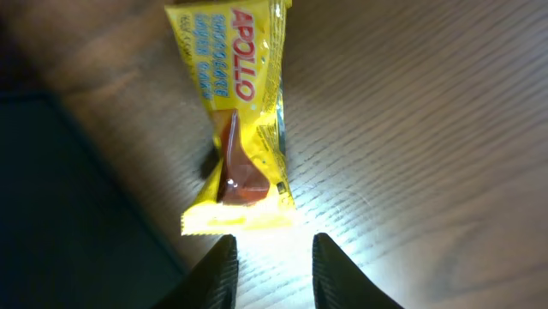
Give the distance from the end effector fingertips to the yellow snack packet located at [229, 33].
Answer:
83 mm
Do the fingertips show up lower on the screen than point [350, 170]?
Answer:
yes
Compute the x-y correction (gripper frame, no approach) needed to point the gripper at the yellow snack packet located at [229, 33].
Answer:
16 mm left and 69 mm up
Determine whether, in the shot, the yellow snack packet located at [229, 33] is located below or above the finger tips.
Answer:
above
